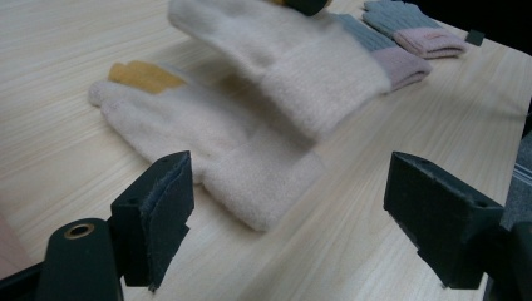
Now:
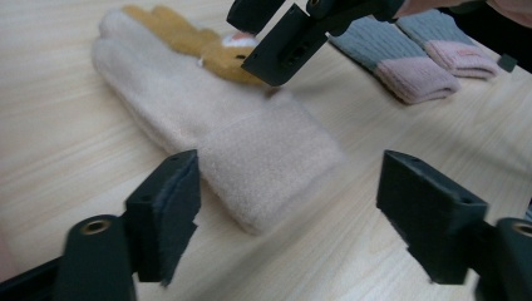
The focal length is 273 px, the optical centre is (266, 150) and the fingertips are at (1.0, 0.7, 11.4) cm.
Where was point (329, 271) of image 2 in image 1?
[335, 257]
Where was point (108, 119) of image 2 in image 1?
[114, 155]
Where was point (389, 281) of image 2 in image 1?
[392, 256]
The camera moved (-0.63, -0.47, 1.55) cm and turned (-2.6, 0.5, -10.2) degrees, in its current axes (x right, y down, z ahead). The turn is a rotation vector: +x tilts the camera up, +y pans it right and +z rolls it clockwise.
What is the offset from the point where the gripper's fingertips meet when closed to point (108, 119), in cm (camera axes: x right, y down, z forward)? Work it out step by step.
Match in image 1: (114, 155)
Lens distortion: small
Without the rotation = (114, 155) rotated by (2.6, -0.5, 10.2) degrees = (113, 115)
Parallax in x = 113 − 108 = 5 px, too small to triangulate
Depth by eye ≈ 17.5 cm
Right of the camera = (x − centre x) × depth ÷ focal length = (108 − 266) × 17.5 ÷ 273 = -10.1 cm
Down from the camera = (y − centre y) × depth ÷ focal length = (119 − 150) × 17.5 ÷ 273 = -2.0 cm
Offset = (right, down, depth) − fingertips = (-10.1, -2.0, 17.5) − (1.0, 0.7, 11.4) = (-11.1, -2.7, 6.1) cm
Between the fingers? no
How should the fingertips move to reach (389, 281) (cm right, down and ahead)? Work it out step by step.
Match in image 1: (392, 256)
Lens distortion: small
Without the rotation = (392, 256) rotated by (2.6, -0.5, 10.2) degrees = (368, 262)
Parallax in x = 368 − 389 = -21 px
Pixels from centre = 368 − 266 = 102 px
Depth = (focal length × move right − pixels from centre × move ahead) ÷ parallax = (273 × (-0.63) − 102 × 1.55) ÷ (-21) = (-171.99 − 158.1) ÷ (-21) = -330.09 ÷ (-21) = 15.7 cm
Right of the camera = (x − centre x) × depth ÷ focal length = (389 − 266) × 15.7 ÷ 273 = 7.1 cm
Down from the camera = (y − centre y) × depth ÷ focal length = (281 − 150) × 15.7 ÷ 273 = 7.5 cm
Offset = (right, down, depth) − fingertips = (7.1, 7.5, 15.7) − (1.0, 0.7, 11.4) = (6.1, 6.8, 4.3) cm
Between the fingers? no
